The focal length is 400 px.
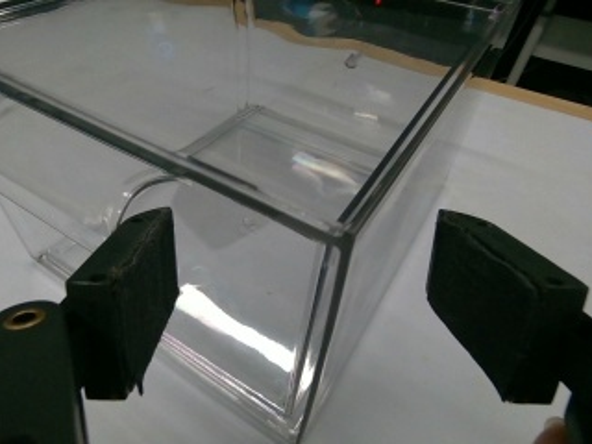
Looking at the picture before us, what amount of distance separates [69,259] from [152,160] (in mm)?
141

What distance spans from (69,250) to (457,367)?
0.616 feet

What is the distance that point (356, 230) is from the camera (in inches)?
2.67

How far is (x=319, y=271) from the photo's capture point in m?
0.074

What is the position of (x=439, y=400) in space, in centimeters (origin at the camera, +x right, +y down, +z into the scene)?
(5.7, 7.2, 16.4)

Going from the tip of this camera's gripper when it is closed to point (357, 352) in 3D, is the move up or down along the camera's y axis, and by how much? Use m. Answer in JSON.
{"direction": "down", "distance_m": 0.050}

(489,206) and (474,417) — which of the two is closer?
(474,417)

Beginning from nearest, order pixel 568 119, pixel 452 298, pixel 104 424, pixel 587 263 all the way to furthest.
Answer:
pixel 452 298 → pixel 104 424 → pixel 587 263 → pixel 568 119

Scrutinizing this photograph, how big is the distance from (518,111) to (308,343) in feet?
1.080

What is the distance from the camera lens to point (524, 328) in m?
0.071

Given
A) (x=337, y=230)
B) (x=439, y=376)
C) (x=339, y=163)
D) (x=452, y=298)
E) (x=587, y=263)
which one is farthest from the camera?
(x=339, y=163)

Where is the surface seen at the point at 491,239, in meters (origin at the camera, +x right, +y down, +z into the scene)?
(0.039, 0.004, 0.084)

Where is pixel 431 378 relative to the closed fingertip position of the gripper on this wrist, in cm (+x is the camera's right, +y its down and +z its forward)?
(5.5, 5.9, 5.8)

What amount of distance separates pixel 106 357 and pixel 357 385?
0.403 ft

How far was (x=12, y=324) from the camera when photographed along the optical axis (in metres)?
0.059

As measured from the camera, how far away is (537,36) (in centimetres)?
152.4

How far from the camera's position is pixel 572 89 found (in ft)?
5.620

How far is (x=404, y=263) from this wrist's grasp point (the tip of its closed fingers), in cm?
11.4

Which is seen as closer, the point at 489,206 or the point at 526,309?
the point at 526,309

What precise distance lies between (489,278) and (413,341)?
112mm

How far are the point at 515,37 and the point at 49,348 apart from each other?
1.957m

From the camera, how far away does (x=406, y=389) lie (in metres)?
0.166

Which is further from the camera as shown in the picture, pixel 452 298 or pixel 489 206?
pixel 489 206

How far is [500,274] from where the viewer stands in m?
0.076

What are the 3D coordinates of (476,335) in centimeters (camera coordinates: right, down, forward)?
(3.6, 2.3, 8.3)

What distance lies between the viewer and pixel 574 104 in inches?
14.60

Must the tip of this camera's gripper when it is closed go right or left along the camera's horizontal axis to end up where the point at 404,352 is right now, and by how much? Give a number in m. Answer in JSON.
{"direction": "right", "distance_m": 0.045}
